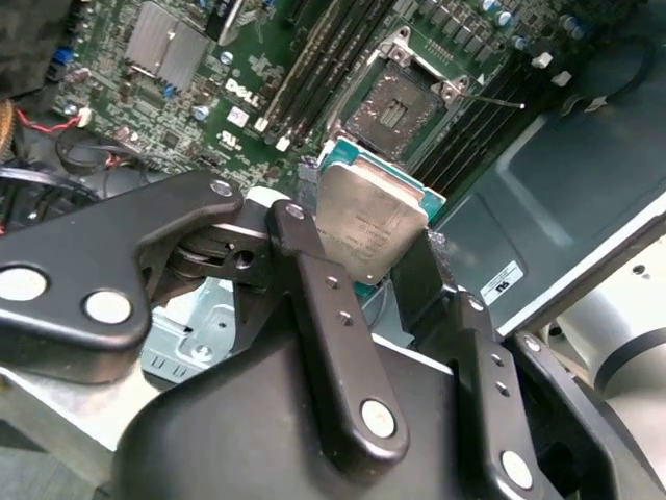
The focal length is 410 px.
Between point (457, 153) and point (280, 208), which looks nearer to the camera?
point (280, 208)

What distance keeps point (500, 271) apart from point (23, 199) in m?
0.316

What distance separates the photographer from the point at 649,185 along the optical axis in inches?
7.95

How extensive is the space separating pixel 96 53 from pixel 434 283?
0.969 feet

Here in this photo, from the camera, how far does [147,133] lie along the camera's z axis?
12.63 inches

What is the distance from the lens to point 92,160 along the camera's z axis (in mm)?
326

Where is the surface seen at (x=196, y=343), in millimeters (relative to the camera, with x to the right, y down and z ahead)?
(-108, 76, 329)

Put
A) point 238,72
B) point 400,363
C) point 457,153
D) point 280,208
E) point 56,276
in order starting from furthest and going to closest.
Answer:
1. point 457,153
2. point 238,72
3. point 280,208
4. point 400,363
5. point 56,276

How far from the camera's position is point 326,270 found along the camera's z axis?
89 millimetres

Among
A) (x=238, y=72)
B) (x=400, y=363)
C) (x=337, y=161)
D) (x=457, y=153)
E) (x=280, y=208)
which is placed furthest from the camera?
(x=457, y=153)

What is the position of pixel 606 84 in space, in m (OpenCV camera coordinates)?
(0.177, -0.105, 0.263)

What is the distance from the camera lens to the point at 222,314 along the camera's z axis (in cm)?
31.2

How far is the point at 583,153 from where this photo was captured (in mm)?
255

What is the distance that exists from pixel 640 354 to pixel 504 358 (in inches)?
12.52

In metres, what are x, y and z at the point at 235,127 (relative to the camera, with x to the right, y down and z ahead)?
(-0.074, -0.093, 0.318)

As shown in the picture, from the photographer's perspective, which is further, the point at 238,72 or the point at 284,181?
the point at 284,181

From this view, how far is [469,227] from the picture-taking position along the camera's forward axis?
0.318 meters

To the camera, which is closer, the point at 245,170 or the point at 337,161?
the point at 337,161

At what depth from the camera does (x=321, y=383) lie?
66mm

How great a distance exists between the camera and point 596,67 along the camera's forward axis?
27.5cm

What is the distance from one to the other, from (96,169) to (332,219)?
0.264m

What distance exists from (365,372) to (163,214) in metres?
0.051

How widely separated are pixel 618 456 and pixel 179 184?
0.111 metres
